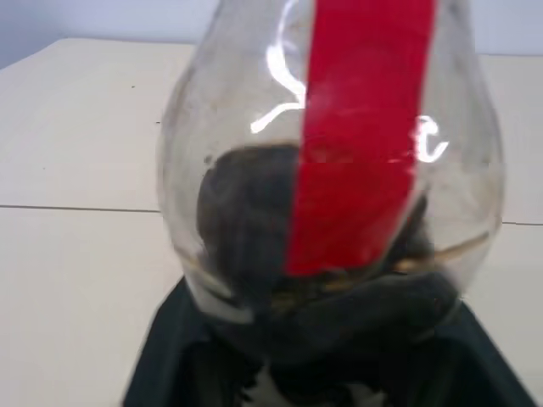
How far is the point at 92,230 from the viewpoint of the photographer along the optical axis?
0.637ft

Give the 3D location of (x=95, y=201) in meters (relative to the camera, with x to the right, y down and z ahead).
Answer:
(-0.114, -0.002, 0.215)

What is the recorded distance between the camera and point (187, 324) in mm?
63

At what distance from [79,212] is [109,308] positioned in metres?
0.082

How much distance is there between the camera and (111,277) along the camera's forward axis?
0.548 feet

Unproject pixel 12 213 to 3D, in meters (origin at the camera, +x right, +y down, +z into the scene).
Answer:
(-0.162, 0.005, 0.207)

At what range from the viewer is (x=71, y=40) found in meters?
0.527

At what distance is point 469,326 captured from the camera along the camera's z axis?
0.228 feet

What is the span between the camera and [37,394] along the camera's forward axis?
124 mm

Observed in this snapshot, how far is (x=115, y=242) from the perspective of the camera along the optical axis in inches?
7.31

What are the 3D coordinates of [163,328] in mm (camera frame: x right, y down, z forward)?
(-21, 24, 65)

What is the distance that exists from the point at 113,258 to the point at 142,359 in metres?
0.130

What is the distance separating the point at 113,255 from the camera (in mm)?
179

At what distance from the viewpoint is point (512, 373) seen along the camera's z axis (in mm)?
61
